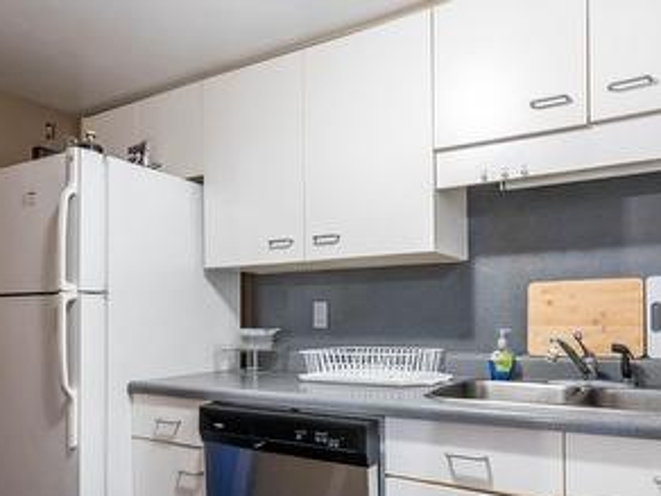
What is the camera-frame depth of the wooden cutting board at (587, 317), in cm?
168.7
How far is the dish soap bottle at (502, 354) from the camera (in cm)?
175.7
